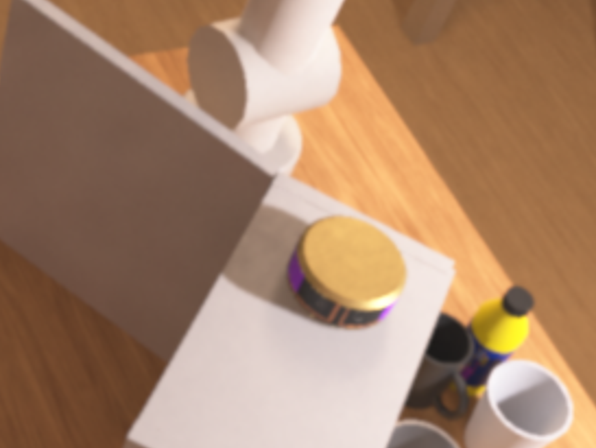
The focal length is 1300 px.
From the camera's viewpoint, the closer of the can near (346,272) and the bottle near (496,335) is the can.
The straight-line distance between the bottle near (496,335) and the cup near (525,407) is 0.3 feet.
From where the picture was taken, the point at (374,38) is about 8.9 feet away.
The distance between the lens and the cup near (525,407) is 4.2 feet.
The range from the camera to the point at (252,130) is 4.5 feet.
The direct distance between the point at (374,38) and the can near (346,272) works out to 6.0 feet.
